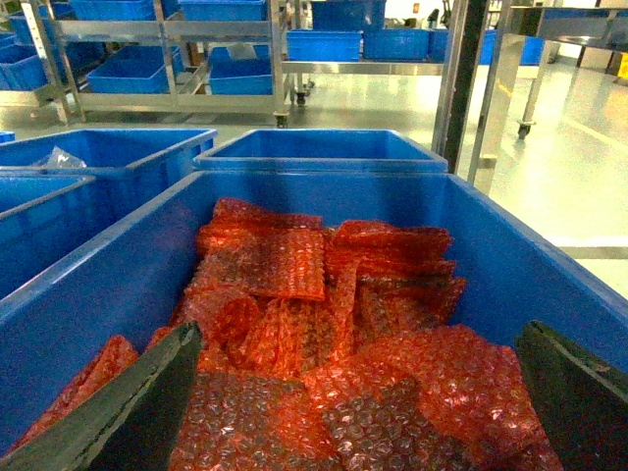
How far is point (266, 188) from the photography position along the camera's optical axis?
53.0 centimetres

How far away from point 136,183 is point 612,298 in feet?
1.866

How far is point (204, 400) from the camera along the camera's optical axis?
232 millimetres

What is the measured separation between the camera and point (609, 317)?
21.4cm

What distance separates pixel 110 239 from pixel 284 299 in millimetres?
156

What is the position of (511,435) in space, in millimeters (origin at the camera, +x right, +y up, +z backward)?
(106, -107, -217)

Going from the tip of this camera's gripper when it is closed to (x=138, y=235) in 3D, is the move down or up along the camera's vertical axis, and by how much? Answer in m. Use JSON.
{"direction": "up", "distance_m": 0.030}

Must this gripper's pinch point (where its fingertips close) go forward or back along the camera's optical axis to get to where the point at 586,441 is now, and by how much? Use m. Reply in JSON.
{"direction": "back", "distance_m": 0.021}

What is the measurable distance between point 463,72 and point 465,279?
469 mm

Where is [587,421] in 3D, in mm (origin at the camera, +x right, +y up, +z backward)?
(54, -36, -79)

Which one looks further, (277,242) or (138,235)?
(277,242)

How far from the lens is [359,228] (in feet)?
1.475

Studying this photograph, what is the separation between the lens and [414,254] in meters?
0.450

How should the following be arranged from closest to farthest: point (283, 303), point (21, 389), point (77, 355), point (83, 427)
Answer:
point (83, 427), point (21, 389), point (77, 355), point (283, 303)

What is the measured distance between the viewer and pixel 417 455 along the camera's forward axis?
0.214 metres

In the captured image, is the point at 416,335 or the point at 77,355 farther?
the point at 416,335

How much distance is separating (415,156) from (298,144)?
14.59 inches

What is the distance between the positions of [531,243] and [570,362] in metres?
0.244

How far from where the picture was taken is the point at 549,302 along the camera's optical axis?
0.268 m

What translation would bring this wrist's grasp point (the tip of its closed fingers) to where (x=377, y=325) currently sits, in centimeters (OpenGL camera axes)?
(4.4, -5.4, -26.6)

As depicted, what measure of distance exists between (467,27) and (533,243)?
0.539 m

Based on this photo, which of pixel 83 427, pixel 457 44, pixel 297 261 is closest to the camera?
pixel 83 427

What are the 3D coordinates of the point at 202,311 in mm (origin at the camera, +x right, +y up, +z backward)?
(-102, -59, -342)

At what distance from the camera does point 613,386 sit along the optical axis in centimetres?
7.8

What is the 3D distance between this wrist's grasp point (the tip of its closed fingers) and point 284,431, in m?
0.155

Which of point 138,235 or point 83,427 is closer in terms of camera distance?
point 83,427

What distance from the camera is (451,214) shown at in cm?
48.6
